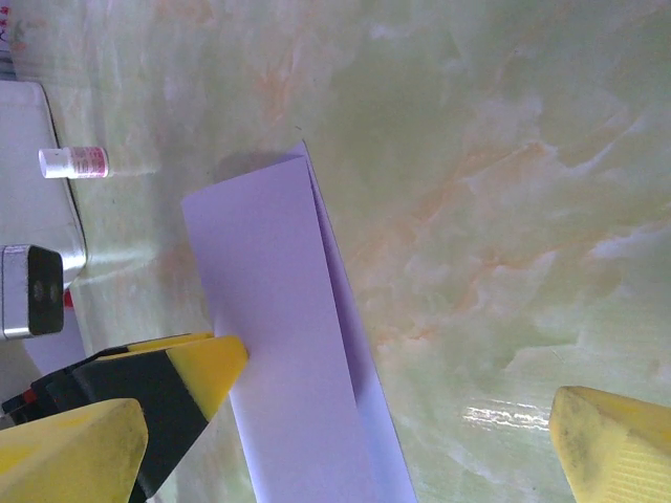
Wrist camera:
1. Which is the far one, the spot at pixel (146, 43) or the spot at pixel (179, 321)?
the spot at pixel (179, 321)
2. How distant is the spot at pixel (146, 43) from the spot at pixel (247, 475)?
32.4 centimeters
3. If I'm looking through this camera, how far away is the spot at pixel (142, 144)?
32.7 centimeters
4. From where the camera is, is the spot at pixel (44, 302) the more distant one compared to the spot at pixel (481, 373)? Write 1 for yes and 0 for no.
1
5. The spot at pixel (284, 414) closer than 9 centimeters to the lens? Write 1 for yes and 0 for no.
0
